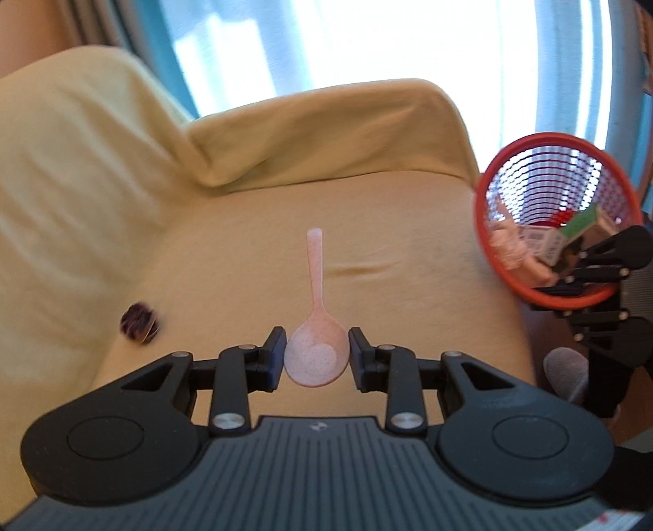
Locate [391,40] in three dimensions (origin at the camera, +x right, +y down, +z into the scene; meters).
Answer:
(0.156, -0.492, 0.519)

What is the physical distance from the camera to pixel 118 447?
44mm

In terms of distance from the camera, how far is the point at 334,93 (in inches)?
17.94

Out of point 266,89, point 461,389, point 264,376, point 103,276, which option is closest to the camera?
point 461,389

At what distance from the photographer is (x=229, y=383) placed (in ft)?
0.257

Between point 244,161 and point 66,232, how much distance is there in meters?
0.350

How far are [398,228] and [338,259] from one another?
10.2 centimetres

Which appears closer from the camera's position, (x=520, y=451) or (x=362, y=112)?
(x=520, y=451)

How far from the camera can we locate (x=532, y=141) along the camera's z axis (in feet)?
0.811

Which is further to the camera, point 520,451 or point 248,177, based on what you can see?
point 248,177

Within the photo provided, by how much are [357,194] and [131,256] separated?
402 mm

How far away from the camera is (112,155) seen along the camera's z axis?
15.09 inches

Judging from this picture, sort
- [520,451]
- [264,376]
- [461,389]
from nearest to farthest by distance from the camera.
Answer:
1. [520,451]
2. [461,389]
3. [264,376]

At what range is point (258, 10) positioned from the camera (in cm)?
42.8

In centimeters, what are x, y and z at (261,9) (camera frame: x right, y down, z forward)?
(-11.6, -49.9, 42.8)

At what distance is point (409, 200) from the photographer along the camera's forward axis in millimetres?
467

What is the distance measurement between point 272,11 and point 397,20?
0.885 ft

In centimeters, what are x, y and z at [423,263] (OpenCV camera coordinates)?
(12.8, -0.1, 36.6)

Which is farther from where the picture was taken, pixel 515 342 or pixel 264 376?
pixel 515 342

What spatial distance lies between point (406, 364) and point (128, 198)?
0.512m

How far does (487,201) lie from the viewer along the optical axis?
27.5 cm

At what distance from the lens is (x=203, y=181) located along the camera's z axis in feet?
1.884

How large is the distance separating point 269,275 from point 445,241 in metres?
0.246
